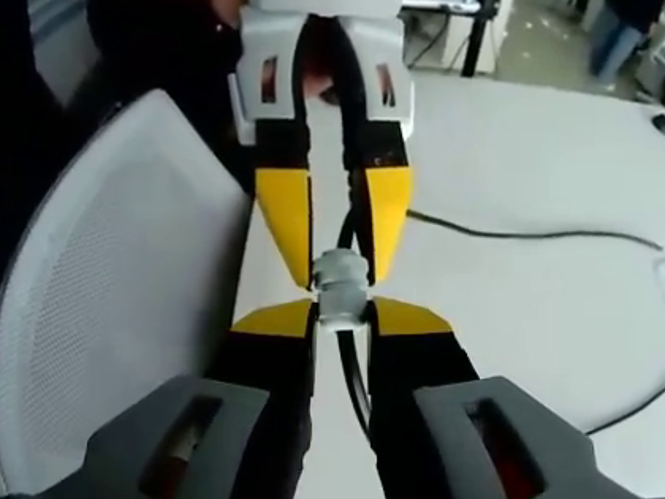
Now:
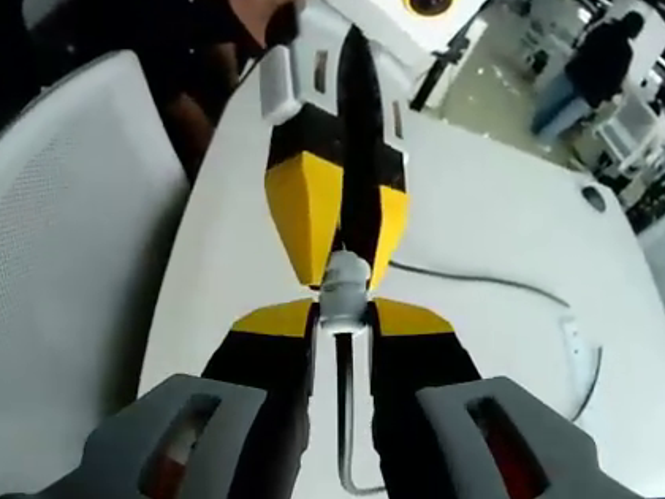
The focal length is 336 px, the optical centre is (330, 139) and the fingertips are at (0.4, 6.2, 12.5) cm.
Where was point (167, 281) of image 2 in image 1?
[238, 302]
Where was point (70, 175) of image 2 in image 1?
[125, 219]
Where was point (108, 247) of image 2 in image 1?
[178, 279]
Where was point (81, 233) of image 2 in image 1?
[148, 271]
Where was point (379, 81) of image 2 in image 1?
[355, 52]
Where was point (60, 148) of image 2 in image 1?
[109, 197]
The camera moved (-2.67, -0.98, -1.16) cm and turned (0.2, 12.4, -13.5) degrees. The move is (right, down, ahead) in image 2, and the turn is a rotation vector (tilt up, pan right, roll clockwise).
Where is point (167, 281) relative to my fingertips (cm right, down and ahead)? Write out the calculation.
In image 1: (238, 302)
Lens distortion: too large to triangulate
Estimated depth ≈ 27.9 cm
Right of the camera ≈ -16.0 cm
Down from the camera ≈ 13.9 cm
From the fingertips = (right, down, depth) - fingertips = (-16.0, 13.9, 27.9) - (0.4, 6.2, 12.5) = (-16.4, 7.7, 15.4) cm
Between the fingers? no
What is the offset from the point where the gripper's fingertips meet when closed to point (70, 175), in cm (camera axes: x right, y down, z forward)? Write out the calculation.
In image 1: (125, 219)
Lens distortion: too large to triangulate
Estimated depth ≈ 22.7 cm
Right of the camera ≈ -22.7 cm
Down from the camera ≈ 3.1 cm
From the fingertips = (right, down, depth) - fingertips = (-22.7, 3.1, 22.7) - (0.4, 6.2, 12.5) = (-23.1, -3.1, 10.2) cm
Between the fingers? no
